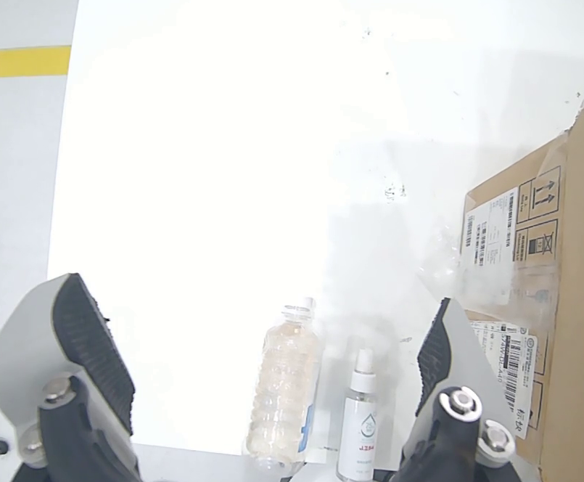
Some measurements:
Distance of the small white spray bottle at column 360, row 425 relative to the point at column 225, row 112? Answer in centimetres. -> 38.0 cm
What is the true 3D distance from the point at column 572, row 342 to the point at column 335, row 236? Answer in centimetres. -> 24.2 cm
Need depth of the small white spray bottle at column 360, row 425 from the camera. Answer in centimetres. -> 33.8 cm
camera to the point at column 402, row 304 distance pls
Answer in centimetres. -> 39.4 cm
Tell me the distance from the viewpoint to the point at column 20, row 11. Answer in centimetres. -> 113.1 cm
